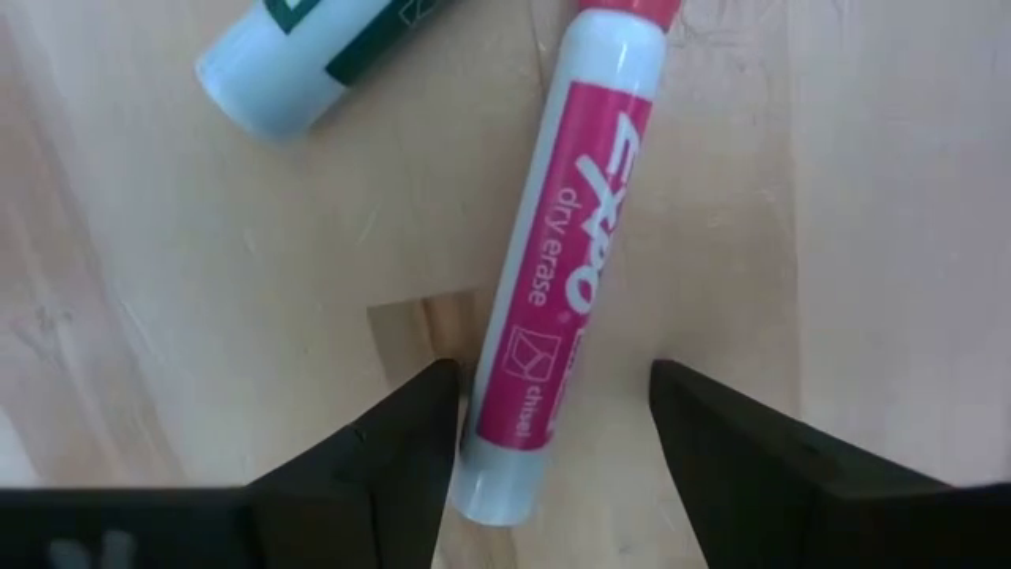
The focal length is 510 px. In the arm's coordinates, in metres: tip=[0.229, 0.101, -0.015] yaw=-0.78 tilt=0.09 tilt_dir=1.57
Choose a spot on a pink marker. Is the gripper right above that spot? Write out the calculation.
Pink marker: pixel (567, 269)
Where the gripper would land: (556, 375)
Gap right in the picture ≈ 0.000 m
Gap up in the picture ≈ 0.027 m
Picture right, in the arm's axes = (cos(yaw), sin(yaw)) = (cos(-0.78), sin(-0.78)) = (0.711, -0.703)
Picture up, in the arm's axes = (-sin(yaw), cos(yaw)) = (0.703, 0.711)
Move = gap right × picture right + gap up × picture up = 0.000 × (0.711, -0.703) + 0.027 × (0.703, 0.711) = (0.019, 0.019) m
Target = tip + move = (0.229, 0.101) + (0.019, 0.019) = (0.248, 0.120) m
Length of the move = √(0.019² + 0.019²) = 0.027 m
Lined up (within 0.02 m)? 0.027 ≥ 0.02, so no
